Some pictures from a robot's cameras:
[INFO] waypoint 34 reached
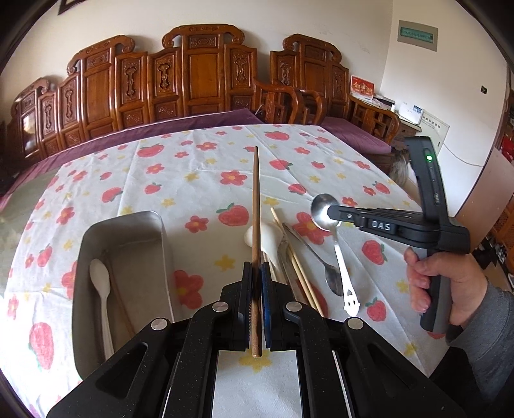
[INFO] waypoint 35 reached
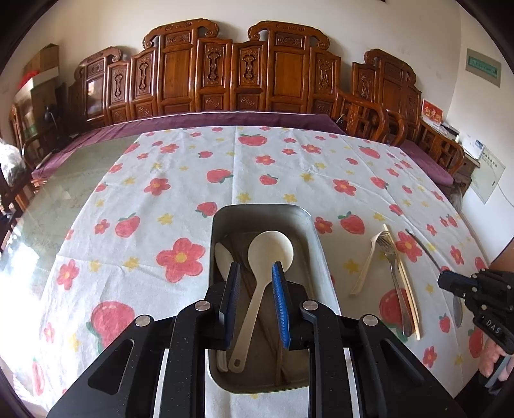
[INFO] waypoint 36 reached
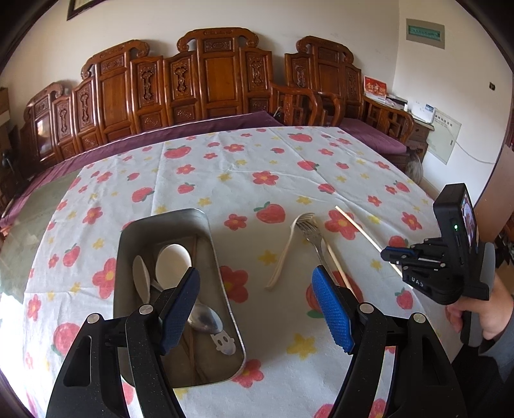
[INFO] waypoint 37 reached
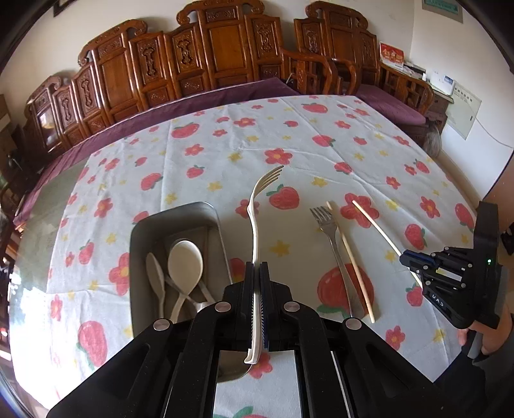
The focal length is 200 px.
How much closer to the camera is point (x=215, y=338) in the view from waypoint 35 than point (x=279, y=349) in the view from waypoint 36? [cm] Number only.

11.1

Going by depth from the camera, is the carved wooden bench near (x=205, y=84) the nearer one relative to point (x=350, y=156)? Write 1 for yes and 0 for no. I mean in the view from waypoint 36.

0

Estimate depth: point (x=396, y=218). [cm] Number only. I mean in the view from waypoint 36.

32.9

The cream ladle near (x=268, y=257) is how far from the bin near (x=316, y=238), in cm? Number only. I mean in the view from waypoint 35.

6.2

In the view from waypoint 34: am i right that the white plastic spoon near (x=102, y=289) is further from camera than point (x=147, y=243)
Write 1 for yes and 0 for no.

0

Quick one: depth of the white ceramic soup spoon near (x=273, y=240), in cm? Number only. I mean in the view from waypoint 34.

25.2

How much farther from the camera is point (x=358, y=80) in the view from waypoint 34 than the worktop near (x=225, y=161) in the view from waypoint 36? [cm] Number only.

76.4

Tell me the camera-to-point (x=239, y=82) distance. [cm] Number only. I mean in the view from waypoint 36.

102.8

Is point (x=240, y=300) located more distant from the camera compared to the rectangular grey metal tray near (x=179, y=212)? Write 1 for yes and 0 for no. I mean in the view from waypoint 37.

0

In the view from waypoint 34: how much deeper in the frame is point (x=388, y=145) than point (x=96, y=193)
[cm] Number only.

65.7

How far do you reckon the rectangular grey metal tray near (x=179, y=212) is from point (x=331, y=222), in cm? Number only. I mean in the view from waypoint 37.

20.4

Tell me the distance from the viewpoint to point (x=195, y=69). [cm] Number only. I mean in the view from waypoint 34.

90.5

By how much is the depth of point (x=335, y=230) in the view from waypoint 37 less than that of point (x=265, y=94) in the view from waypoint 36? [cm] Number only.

85.1

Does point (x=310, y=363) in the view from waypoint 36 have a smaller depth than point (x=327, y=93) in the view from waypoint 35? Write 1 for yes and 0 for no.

1

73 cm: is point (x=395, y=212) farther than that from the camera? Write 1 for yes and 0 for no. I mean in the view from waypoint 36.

0

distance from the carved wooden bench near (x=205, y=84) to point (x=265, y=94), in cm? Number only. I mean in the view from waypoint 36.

38.7

